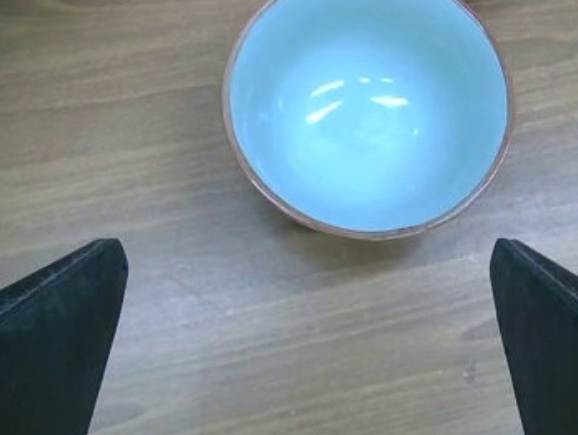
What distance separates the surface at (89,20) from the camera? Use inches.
13.3 in
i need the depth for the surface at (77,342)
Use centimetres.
12.8 cm
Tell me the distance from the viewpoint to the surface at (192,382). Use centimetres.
29.9 cm
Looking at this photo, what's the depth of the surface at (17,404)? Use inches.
4.2 in
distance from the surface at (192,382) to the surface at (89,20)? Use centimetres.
18.9 cm
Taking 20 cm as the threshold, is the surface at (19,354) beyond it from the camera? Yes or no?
no
